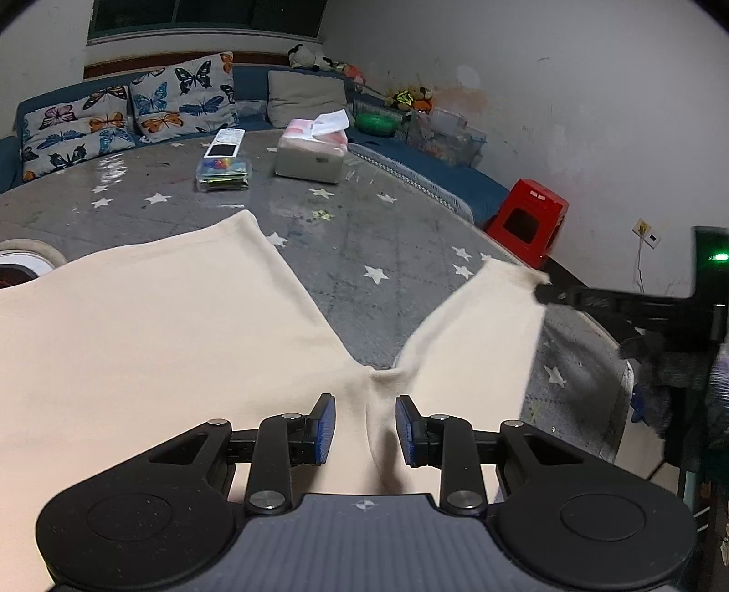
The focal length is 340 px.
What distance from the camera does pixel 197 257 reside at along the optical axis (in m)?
0.24

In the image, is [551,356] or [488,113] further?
[488,113]

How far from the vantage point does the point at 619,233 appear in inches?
57.02

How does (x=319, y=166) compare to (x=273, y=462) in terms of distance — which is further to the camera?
(x=319, y=166)

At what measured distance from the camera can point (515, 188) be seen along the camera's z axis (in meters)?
1.53

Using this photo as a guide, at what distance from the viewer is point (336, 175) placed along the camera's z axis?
409mm

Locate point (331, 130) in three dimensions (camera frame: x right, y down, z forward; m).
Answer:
(-0.045, -0.246, 0.392)

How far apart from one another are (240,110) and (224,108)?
0.596 ft

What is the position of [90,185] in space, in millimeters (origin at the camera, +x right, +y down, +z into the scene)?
(-352, -172, 299)

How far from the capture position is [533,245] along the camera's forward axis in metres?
1.58

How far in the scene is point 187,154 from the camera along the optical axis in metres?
0.41

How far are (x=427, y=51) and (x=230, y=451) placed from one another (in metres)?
2.58

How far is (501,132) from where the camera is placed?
1.72 meters

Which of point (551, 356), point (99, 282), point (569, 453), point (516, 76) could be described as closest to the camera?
point (569, 453)

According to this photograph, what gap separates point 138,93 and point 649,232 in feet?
9.17

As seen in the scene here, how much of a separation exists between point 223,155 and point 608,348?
1.782 ft

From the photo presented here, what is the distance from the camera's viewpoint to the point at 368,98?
2.09 meters

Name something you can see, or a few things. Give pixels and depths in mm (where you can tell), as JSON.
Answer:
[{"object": "tissue box", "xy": [312, 154], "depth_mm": 384}, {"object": "small clear box", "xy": [223, 175]}, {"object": "remote", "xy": [223, 143], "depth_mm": 425}, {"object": "garment", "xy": [159, 328], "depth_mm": 187}, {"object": "grey star-print table cover", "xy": [364, 218], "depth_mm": 367}]
